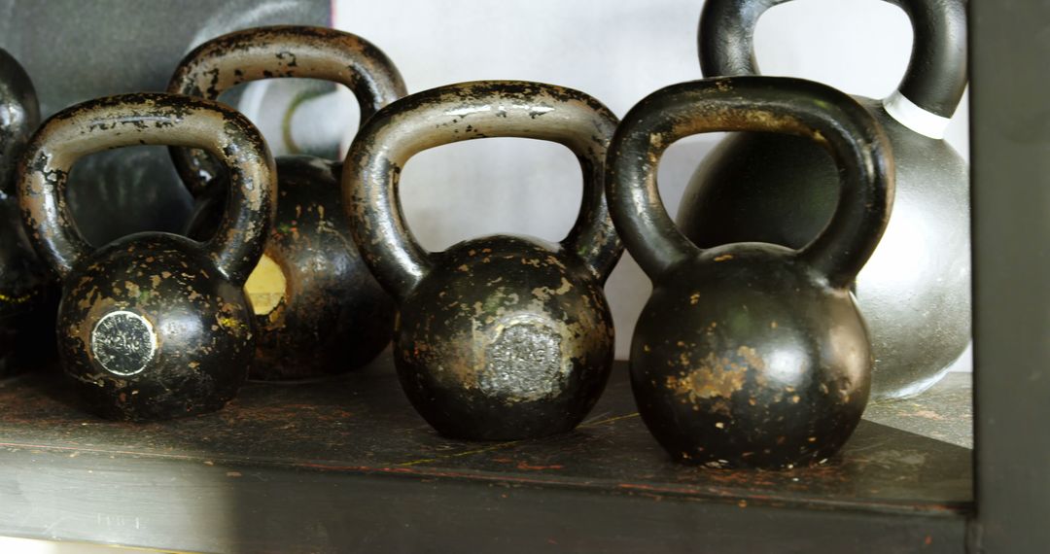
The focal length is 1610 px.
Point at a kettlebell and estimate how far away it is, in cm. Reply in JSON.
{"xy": [751, 300], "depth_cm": 93.5}
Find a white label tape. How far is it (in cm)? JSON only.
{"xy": [915, 117], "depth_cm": 108.9}
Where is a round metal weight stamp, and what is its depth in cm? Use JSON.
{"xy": [122, 342], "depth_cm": 108.2}
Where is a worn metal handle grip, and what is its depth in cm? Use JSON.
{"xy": [763, 117], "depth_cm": 96.1}
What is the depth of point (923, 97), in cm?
108.4
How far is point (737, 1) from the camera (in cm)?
115.1
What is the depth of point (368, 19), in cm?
142.5
